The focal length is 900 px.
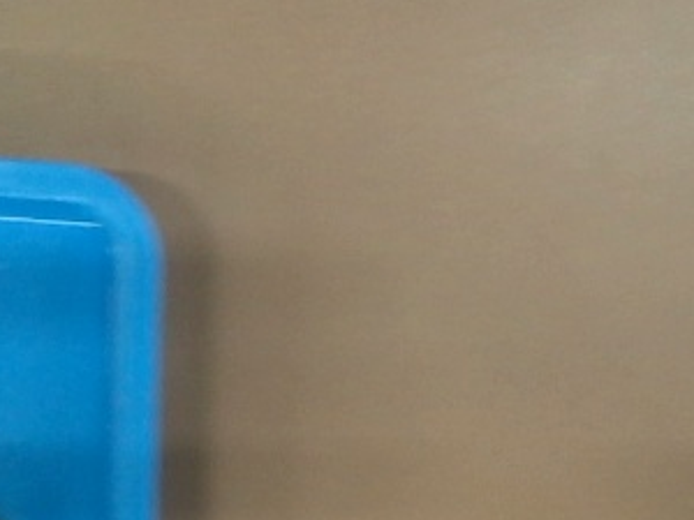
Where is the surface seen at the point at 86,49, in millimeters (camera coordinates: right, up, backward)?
(-104, 84, -375)

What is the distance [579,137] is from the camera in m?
0.370

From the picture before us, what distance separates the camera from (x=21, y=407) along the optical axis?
38.7 cm

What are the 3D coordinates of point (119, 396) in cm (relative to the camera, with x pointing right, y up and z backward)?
(-9.7, -5.9, -38.3)

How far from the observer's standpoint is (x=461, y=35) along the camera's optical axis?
369 mm

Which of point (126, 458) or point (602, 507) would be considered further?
point (602, 507)

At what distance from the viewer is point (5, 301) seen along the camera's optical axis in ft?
1.254

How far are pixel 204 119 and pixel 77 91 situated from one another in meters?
0.052

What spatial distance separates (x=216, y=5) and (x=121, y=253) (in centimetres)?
10.6

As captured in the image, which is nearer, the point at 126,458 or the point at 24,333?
the point at 126,458

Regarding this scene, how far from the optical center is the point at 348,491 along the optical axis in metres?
0.389

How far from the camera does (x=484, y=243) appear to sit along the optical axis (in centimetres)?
37.6

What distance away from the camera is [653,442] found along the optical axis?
382 mm

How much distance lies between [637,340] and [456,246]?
88mm

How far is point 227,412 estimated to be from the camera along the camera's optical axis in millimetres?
387

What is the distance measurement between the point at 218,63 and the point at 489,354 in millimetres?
164

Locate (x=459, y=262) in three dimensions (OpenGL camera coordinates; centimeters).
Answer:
(4.7, -0.1, -37.7)

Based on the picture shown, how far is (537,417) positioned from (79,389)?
0.198 metres

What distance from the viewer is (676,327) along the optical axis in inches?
14.81

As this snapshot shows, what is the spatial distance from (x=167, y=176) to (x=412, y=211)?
10.2 centimetres
